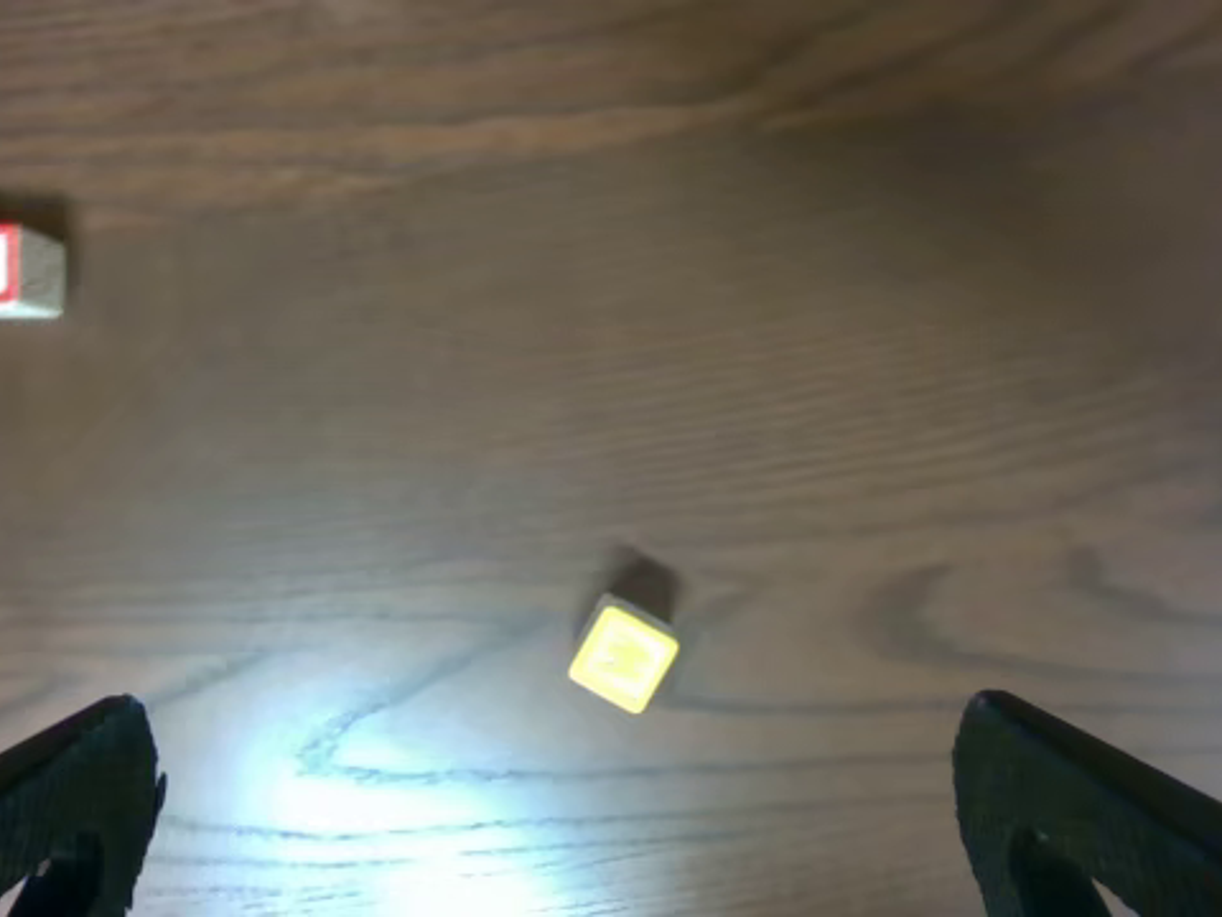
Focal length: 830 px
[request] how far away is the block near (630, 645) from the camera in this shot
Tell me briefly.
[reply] The block near (630, 645) lies at roughly 298 mm from the camera.
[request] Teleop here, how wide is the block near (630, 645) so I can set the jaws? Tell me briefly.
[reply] The real-world width of the block near (630, 645) is close to 31 mm.
